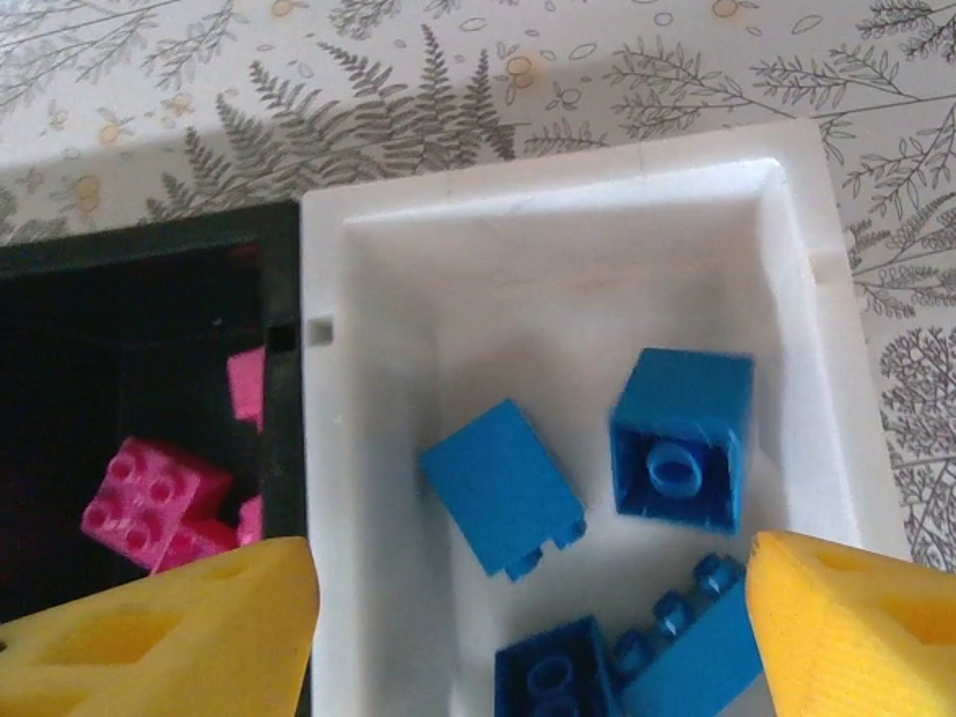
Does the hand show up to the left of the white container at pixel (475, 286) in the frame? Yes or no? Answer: No
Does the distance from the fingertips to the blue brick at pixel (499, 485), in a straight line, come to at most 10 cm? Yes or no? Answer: Yes
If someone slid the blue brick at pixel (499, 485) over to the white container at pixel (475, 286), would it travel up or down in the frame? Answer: Up
